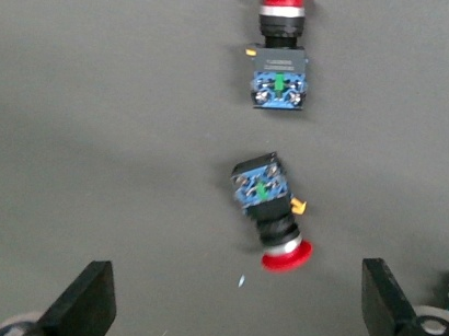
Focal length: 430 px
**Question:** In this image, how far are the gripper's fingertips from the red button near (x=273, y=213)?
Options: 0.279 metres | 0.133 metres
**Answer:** 0.133 metres

